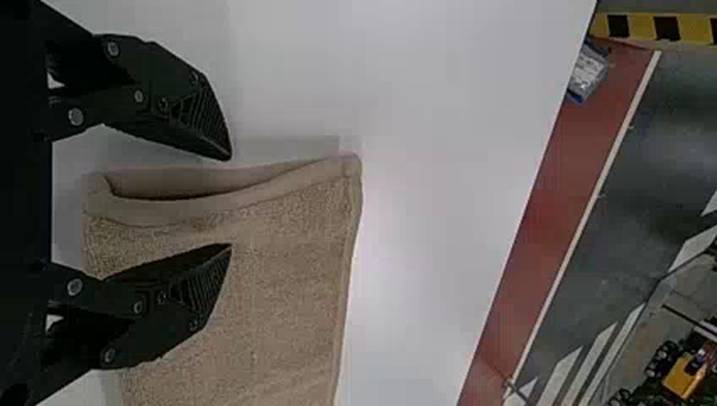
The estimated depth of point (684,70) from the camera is 264 centimeters.
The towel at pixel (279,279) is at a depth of 28 centimeters.
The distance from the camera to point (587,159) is 240 centimeters.
